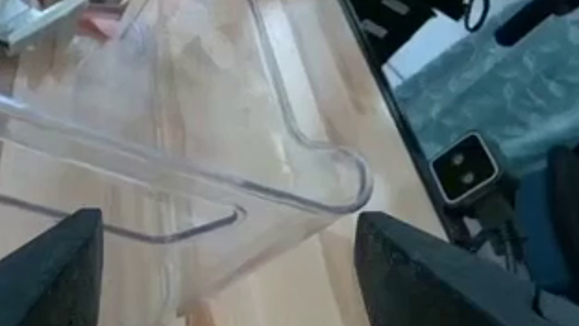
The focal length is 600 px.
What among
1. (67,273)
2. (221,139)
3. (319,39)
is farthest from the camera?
(319,39)

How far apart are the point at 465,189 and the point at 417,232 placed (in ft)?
1.432

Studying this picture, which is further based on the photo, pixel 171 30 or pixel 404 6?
pixel 404 6

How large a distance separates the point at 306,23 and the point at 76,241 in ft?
1.882

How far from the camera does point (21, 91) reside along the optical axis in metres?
0.293

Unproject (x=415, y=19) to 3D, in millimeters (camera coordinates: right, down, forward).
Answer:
(172, -203, 886)

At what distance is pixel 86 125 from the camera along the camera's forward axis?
1.012ft

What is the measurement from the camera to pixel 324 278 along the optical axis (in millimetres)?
368

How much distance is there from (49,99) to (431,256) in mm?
264

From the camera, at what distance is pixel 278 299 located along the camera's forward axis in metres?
0.332

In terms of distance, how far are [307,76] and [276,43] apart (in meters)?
0.042

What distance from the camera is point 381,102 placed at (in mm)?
615

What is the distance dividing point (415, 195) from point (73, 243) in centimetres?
45.5

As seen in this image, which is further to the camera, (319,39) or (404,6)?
(404,6)

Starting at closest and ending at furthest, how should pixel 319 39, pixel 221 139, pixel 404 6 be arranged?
1. pixel 221 139
2. pixel 319 39
3. pixel 404 6

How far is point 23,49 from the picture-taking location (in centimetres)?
30.5

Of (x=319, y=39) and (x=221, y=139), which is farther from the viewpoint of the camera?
(x=319, y=39)

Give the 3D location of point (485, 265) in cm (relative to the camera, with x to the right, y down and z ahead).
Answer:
(2.6, 1.4, 8.9)

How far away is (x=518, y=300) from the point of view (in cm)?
7.7

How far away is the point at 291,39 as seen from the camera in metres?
0.578

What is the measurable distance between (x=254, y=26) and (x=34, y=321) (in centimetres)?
49.3

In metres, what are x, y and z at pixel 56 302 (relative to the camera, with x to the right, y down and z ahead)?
(-0.030, 0.018, 0.074)

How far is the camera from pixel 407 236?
3.85 inches
